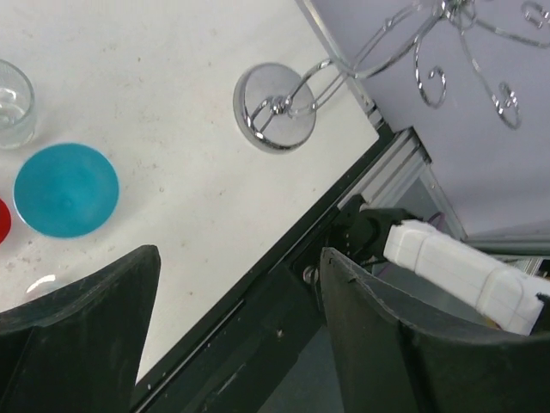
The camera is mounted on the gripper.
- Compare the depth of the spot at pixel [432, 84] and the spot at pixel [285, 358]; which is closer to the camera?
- The spot at pixel [285, 358]
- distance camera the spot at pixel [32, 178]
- 297 mm
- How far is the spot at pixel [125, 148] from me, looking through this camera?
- 489 mm
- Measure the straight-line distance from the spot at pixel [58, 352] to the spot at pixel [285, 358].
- 557 mm
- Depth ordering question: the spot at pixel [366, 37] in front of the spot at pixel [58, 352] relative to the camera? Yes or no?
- No
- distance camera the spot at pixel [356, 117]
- 712 mm
